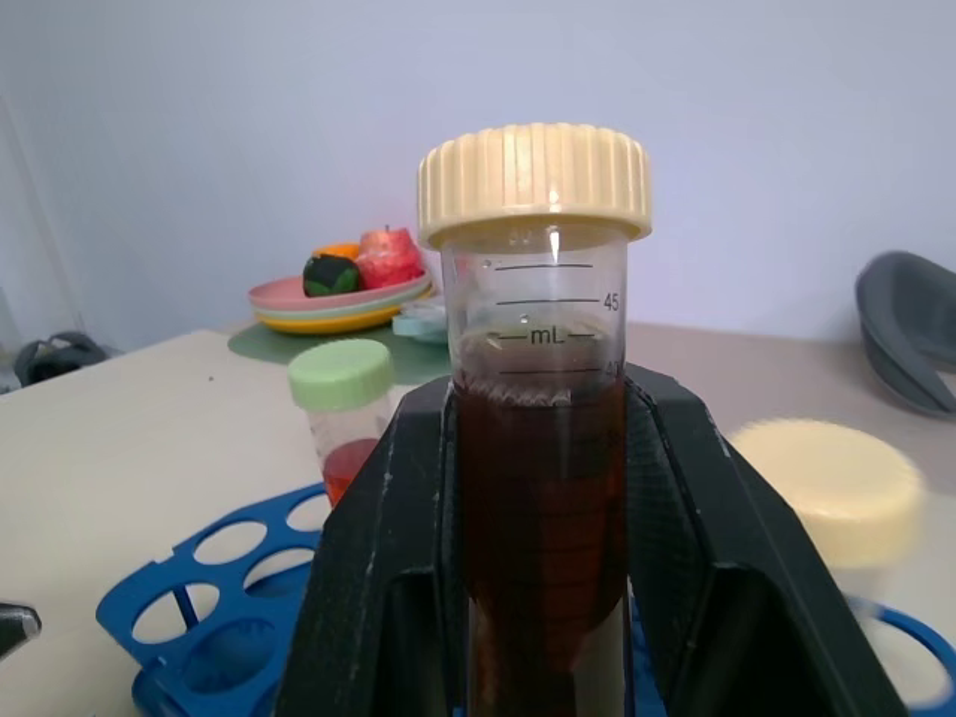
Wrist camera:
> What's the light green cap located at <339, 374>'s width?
3.3 cm
